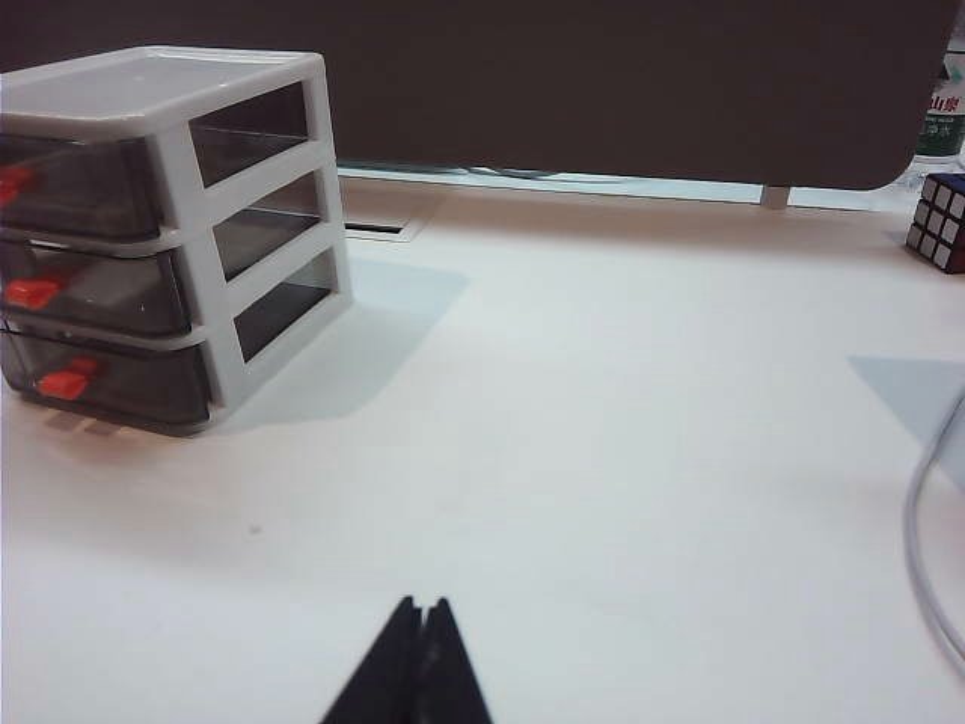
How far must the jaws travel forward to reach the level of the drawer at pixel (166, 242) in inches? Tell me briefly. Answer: 8.8 inches forward.
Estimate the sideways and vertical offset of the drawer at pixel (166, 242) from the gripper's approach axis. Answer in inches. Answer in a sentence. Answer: Move the gripper 5.5 inches left and 1.3 inches down.
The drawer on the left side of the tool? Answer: Yes
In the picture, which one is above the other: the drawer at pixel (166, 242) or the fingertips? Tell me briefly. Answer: The drawer at pixel (166, 242) appears above the fingertips in the picture.
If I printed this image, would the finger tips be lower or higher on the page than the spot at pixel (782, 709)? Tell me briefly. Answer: The finger tips are higher in the image.
